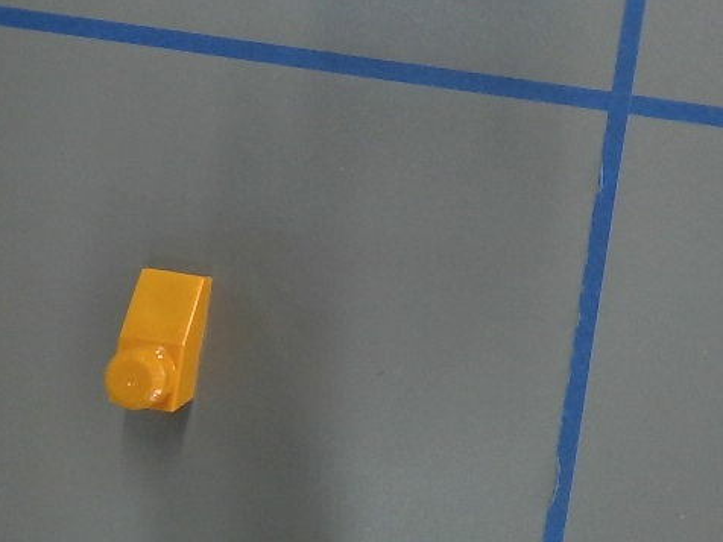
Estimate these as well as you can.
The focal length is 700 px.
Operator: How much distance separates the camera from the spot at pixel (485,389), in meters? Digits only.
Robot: 0.359
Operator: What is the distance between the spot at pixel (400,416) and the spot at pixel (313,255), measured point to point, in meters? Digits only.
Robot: 0.093
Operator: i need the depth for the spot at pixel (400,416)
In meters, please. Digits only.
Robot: 0.359
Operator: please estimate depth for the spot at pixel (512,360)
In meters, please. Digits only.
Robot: 0.359
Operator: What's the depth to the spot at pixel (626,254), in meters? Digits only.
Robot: 0.360
